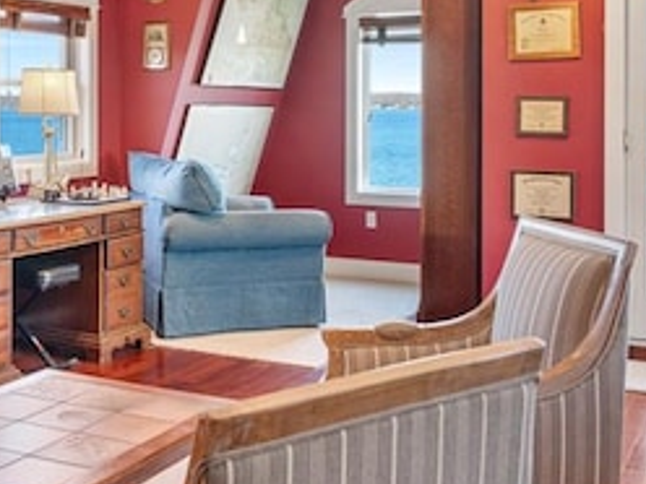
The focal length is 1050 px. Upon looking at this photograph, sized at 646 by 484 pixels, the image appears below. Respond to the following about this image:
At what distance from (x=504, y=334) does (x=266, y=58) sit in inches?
187

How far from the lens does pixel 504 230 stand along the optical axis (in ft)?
18.6

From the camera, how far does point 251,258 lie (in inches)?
231

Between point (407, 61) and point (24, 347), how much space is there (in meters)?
3.67

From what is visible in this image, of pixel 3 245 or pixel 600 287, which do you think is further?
pixel 3 245

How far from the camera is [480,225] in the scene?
19.2ft

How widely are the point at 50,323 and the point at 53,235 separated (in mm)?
758

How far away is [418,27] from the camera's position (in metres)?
7.48

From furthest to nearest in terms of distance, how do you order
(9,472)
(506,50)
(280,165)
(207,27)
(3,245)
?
(280,165)
(207,27)
(506,50)
(3,245)
(9,472)

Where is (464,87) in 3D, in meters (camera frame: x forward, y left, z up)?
(5.82, -0.77, 0.86)

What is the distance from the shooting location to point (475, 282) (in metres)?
5.89

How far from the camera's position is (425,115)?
19.4 feet

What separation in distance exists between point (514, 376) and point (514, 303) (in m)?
1.50

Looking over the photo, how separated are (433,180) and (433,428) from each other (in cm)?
457

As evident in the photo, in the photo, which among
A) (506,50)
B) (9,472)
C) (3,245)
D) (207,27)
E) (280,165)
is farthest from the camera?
(280,165)

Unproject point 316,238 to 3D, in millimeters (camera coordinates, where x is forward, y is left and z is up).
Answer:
(5927, 45, 28)

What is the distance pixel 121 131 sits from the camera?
6.73 meters

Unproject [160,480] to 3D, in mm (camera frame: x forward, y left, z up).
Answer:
(3589, 559, -806)

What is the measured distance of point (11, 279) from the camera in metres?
4.64

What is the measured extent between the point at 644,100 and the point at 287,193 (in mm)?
3348

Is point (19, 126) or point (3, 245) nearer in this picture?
point (3, 245)

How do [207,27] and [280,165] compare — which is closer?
[207,27]

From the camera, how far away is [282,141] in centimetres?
807
